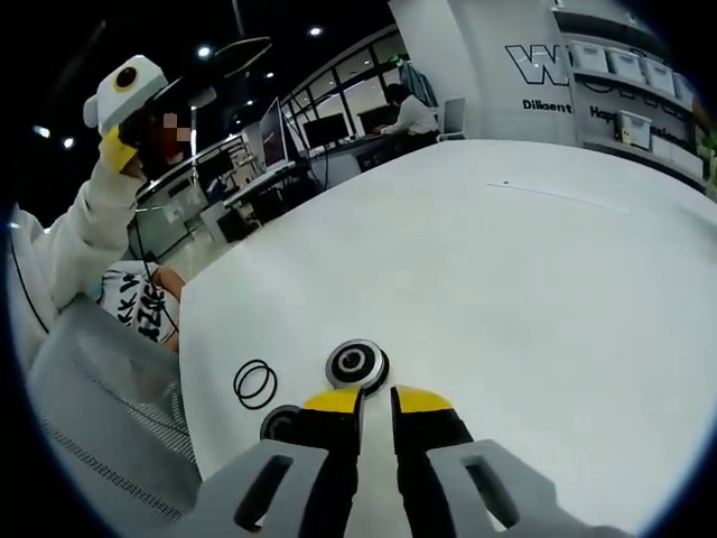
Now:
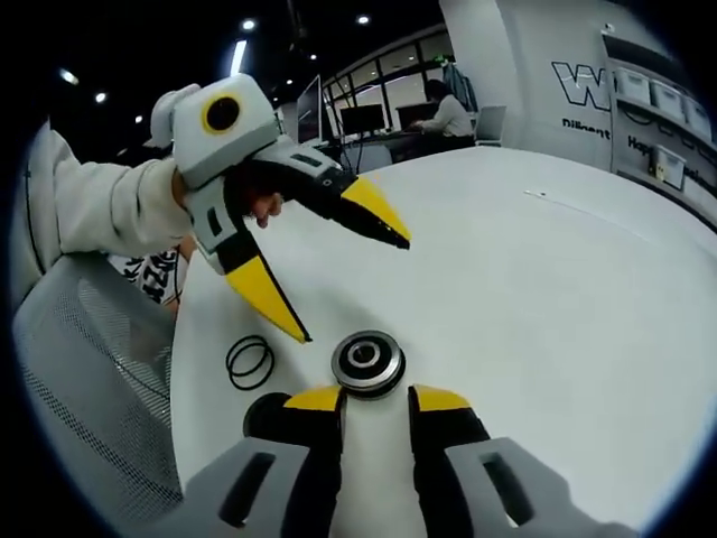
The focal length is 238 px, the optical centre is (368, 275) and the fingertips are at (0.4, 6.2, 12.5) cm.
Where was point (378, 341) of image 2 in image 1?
[362, 347]
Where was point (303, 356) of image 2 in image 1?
[300, 371]
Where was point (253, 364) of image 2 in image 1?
[259, 385]
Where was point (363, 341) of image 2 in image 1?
[350, 349]
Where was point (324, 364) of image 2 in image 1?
[320, 374]
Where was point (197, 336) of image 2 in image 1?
[202, 367]
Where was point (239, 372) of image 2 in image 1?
[247, 394]
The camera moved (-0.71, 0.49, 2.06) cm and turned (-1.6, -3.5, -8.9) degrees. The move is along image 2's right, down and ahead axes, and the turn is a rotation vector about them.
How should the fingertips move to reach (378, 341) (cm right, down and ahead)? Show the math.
Same point in image 1: (362, 347)
Lens distortion: too large to triangulate
Estimated depth ≈ 13.8 cm
Right of the camera = (x − centre x) × depth ÷ focal length = (378 − 368) × 13.8 ÷ 238 = 0.6 cm
Down from the camera = (y − centre y) × depth ÷ focal length = (341 − 275) × 13.8 ÷ 238 = 3.8 cm
From the fingertips = (right, down, depth) − fingertips = (0.6, 3.8, 13.8) − (0.4, 6.2, 12.5) = (0.2, -2.4, 1.3) cm
Would closing now pinch that exact spot? no
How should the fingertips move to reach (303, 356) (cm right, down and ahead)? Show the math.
Same point in image 1: (300, 371)
Lens distortion: small
Corrected for the turn = (300, 371) rotated by (1.6, 3.5, 8.9) degrees = (303, 352)
Disparity in y = 352 − 356 = -4 px, too small to triangulate
Estimated depth ≈ 16.4 cm
Right of the camera ≈ -4.9 cm
Down from the camera ≈ 6.0 cm
From the fingertips = (right, down, depth) − fingertips = (-4.9, 6.0, 16.4) − (0.4, 6.2, 12.5) = (-5.3, -0.2, 3.9) cm
Would closing now pinch that exact spot? no
